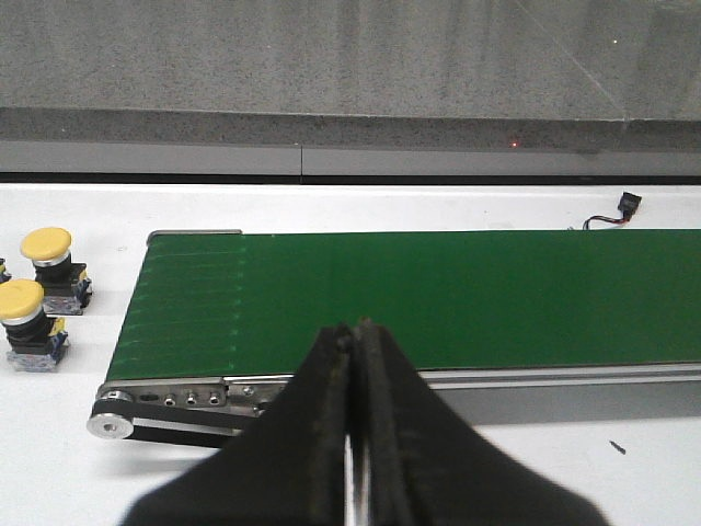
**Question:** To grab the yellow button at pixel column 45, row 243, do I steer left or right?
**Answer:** left

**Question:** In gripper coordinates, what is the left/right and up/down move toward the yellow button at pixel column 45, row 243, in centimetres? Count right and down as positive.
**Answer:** -24.2, 8.4

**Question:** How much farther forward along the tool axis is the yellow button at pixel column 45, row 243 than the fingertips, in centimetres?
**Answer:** 31.6

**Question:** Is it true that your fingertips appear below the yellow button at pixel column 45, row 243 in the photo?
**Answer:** yes

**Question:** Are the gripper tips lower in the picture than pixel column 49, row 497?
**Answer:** no

